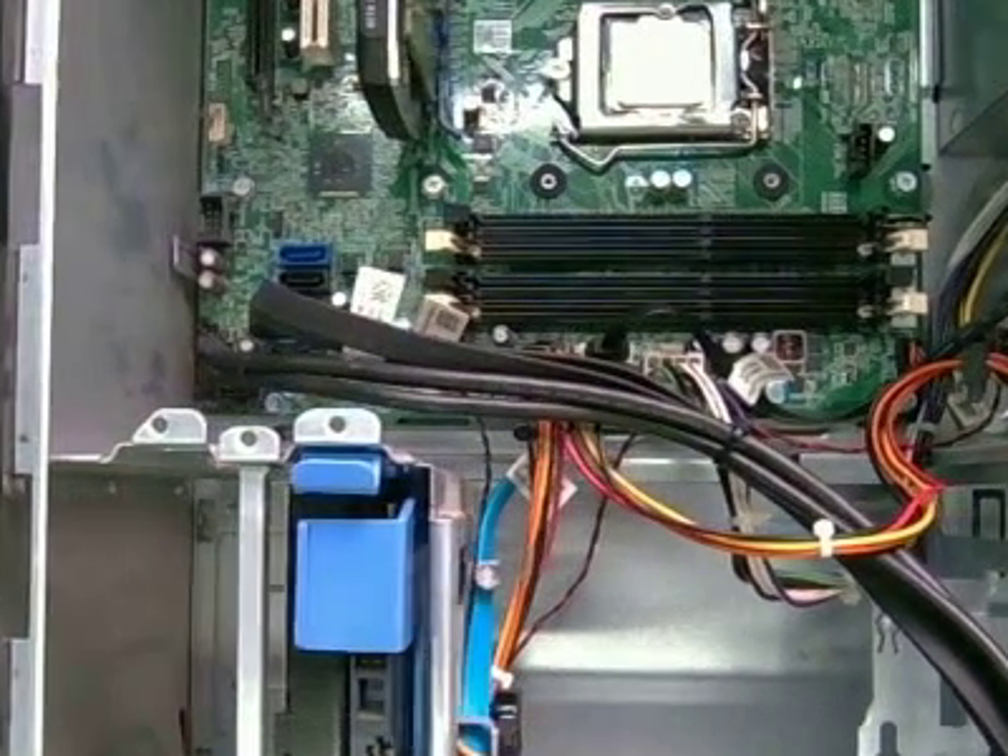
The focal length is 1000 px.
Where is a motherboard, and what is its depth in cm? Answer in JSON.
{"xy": [555, 104], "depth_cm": 34.2}
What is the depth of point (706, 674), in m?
0.349
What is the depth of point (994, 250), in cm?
32.4
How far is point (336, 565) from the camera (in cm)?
19.9
